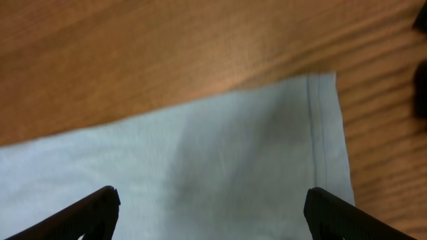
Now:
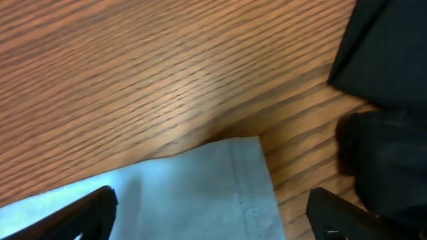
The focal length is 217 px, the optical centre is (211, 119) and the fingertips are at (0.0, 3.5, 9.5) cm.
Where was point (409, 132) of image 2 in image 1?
out of view
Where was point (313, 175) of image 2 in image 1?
[385, 115]
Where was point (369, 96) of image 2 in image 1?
out of view
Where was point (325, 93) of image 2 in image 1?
[409, 36]
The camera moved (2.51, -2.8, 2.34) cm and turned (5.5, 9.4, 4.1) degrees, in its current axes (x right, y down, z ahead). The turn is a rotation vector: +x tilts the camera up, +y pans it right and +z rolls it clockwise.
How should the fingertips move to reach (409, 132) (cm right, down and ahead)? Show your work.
In image 1: out of view, so can't triangulate
Depth ≈ 9.3 cm
Right of the camera = (x − centre x) × depth ÷ focal length = (409 − 211) × 9.3 ÷ 217 = 8.5 cm
Down from the camera = (y − centre y) × depth ÷ focal length = (132 − 119) × 9.3 ÷ 217 = 0.6 cm
Offset = (right, down, depth) − fingertips = (8.5, 0.6, 9.3) − (0.0, 3.5, 9.5) = (8.5, -2.9, -0.2) cm
Between the fingers? no
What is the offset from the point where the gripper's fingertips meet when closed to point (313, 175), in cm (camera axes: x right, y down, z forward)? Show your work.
In image 1: (385, 115)
Lens distortion: small
Without the rotation = (385, 115) rotated by (-5.5, -9.4, -4.1) degrees = (333, 125)
Parallax in y = 125 − 175 = -50 px
Pixels from centre = 125 − 119 = 6 px
Depth = (focal length × move down − pixels from centre × move ahead) ÷ parallax = (217 × (-2.8) − 6 × 2.34) ÷ (-50) = (-607.6 − 14.04) ÷ (-50) = -621.64 ÷ (-50) = 12.4 cm
Right of the camera = (x − centre x) × depth ÷ focal length = (313 − 211) × 12.4 ÷ 217 = 5.8 cm
Down from the camera = (y − centre y) × depth ÷ focal length = (175 − 119) × 12.4 ÷ 217 = 3.2 cm
Offset = (right, down, depth) − fingertips = (5.8, 3.2, 12.4) − (0.0, 3.5, 9.5) = (5.8, -0.3, 2.9) cm
Between the fingers? no
